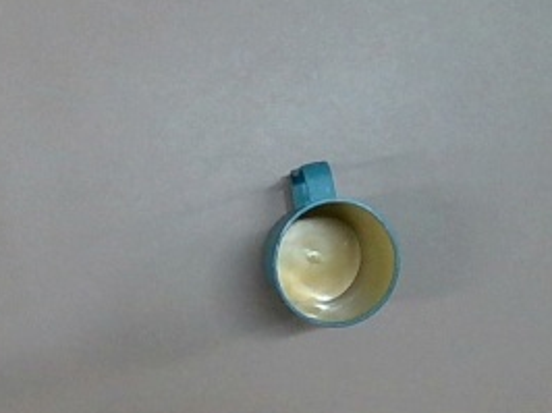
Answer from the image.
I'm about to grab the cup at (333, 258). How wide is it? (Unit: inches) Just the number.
3.7
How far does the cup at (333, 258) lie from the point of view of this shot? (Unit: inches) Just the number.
23.9
